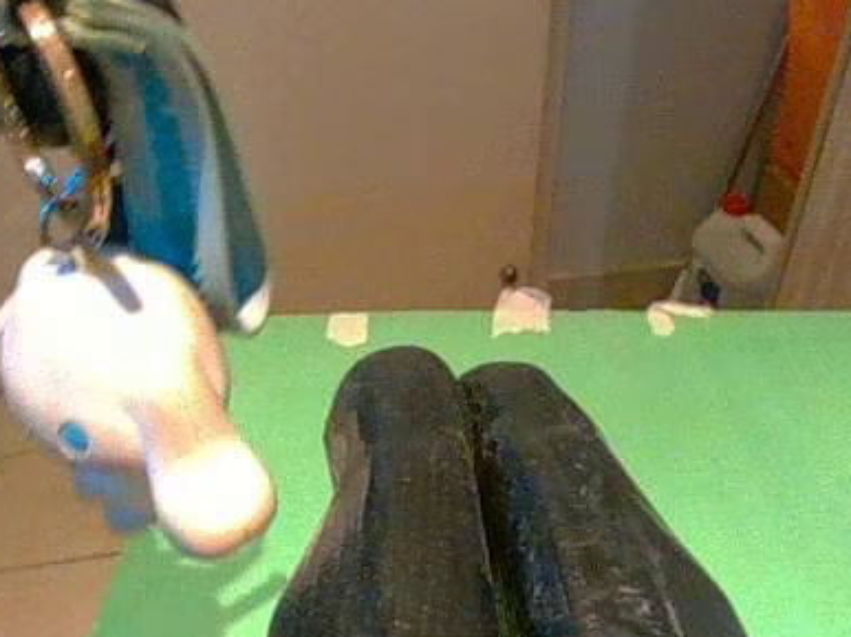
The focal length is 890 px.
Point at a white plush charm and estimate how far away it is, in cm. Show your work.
Pixel: (131, 402)
Edges: (67, 251), (179, 546)
Apparent size = √((179 − 67)² + (546 − 251)²) = 316 px
Real size ≈ 4.2 cm
Depth = focal length × real size / apparent size = 890 × 4.2 / 316 = 11.8 cm
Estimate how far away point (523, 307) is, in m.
0.742
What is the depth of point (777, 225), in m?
1.298
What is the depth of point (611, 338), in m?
0.701
